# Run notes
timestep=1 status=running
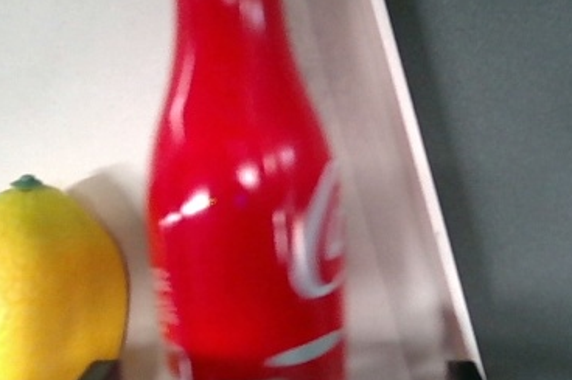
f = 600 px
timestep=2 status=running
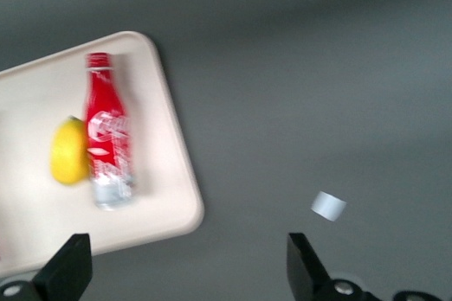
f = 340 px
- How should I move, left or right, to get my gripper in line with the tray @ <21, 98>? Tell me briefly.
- That's left.
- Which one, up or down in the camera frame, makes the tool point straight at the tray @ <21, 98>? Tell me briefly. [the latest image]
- Head up to aim at the tray @ <21, 98>.
